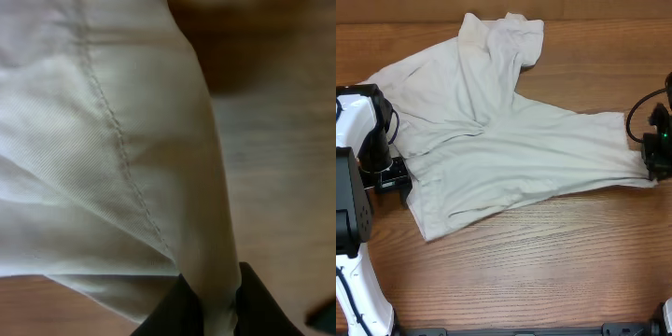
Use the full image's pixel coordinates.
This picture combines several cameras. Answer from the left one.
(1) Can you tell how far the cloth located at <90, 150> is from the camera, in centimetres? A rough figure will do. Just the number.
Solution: 16
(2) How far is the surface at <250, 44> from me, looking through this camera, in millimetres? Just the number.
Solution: 124
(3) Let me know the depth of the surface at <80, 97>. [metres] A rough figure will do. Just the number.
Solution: 0.15
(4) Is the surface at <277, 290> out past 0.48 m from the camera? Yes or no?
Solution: No.
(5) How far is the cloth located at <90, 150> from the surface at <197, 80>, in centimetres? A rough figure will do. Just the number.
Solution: 6
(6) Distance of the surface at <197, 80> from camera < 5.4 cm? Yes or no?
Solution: No.
